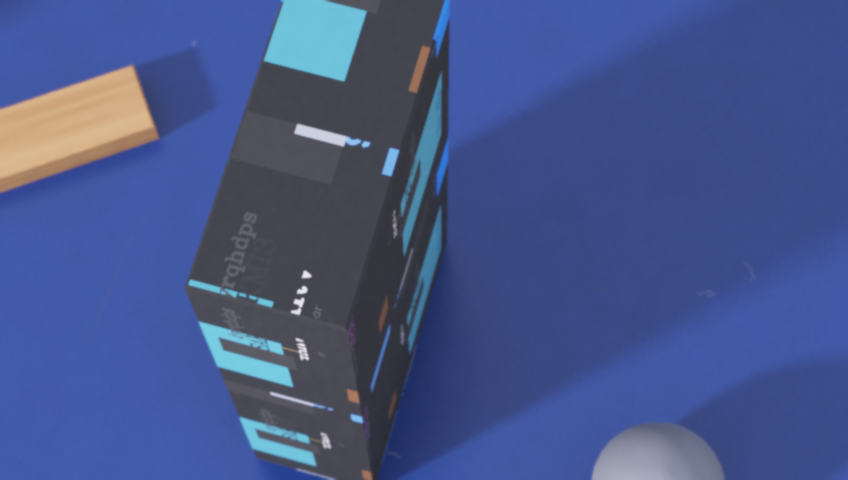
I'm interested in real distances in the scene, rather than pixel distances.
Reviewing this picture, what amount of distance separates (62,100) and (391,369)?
156mm

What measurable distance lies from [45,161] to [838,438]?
26.6 centimetres

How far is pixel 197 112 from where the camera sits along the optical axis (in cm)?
62.4

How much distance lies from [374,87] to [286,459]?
175 millimetres

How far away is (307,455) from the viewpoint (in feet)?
1.832

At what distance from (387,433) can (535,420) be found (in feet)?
0.157

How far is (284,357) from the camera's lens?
453mm

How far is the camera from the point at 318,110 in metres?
0.432

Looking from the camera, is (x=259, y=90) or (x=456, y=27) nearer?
(x=259, y=90)

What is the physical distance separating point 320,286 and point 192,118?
0.218 metres

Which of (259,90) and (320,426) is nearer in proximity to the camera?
(259,90)

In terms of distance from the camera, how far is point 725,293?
0.602m

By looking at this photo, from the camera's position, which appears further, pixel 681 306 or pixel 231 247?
pixel 681 306

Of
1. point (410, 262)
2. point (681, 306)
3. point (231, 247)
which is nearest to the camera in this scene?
point (231, 247)

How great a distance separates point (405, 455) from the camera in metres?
0.586

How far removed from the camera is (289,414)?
0.512 meters

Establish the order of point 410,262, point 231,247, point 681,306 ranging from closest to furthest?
point 231,247, point 410,262, point 681,306

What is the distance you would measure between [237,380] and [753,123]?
0.217 m

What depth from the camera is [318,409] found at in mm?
496

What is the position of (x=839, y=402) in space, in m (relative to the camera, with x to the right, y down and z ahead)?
(0.130, 0.051, 0.591)

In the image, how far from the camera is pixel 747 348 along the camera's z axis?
1.957 feet

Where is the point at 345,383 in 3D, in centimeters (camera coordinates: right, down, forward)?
(-1.9, 3.5, 46.1)

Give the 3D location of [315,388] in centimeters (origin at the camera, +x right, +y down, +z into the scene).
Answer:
(-2.7, 3.7, 47.5)
